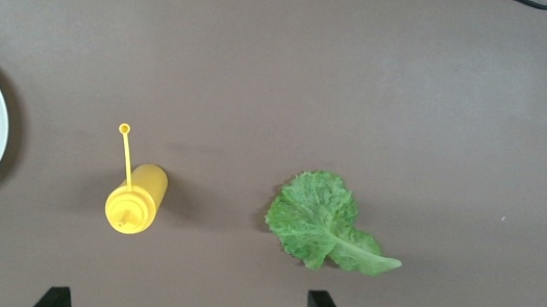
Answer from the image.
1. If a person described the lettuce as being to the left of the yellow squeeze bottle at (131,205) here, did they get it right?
No.
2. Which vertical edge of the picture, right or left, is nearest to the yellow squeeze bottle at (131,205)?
Left.
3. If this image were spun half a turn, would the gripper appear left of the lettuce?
No.
